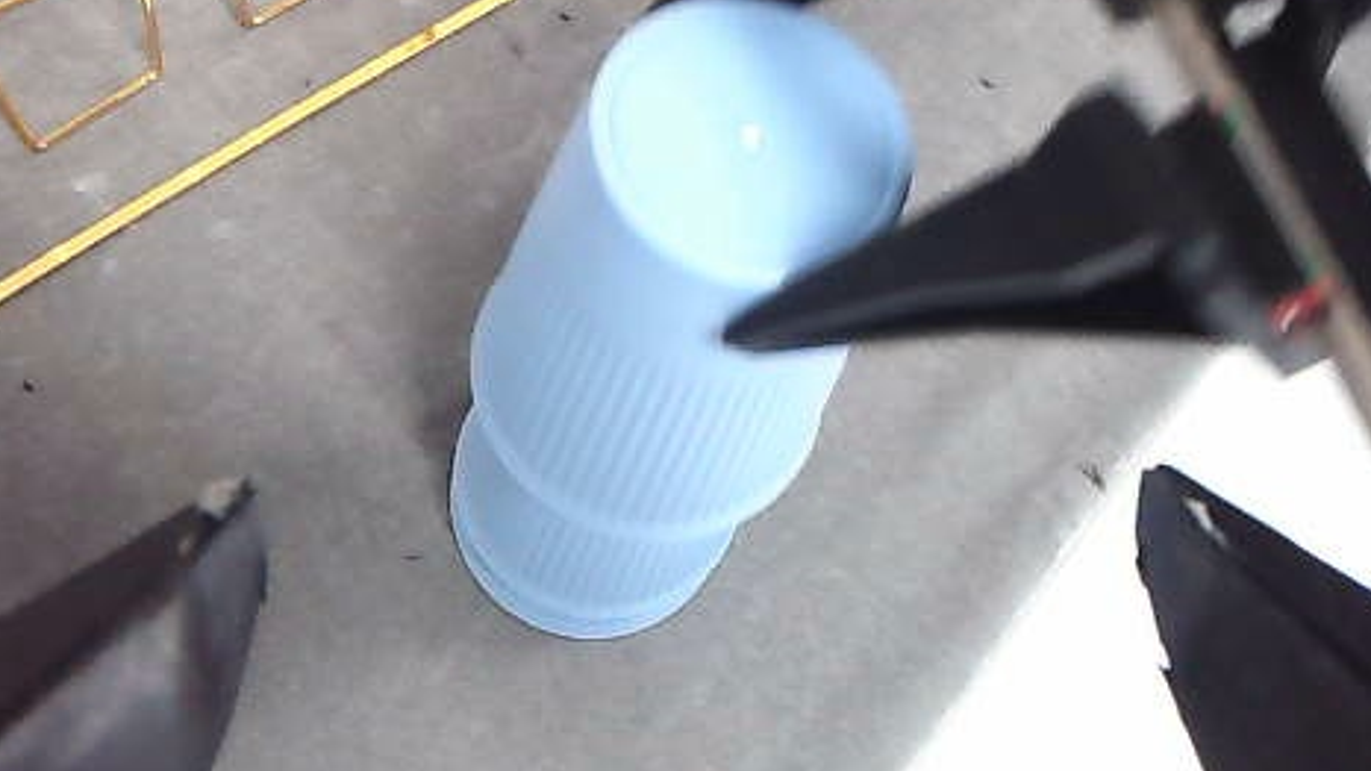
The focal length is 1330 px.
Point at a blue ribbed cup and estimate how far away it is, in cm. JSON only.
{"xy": [736, 148], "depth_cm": 22.7}
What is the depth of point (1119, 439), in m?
0.452
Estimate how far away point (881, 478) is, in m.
0.426
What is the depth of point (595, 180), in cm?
22.3
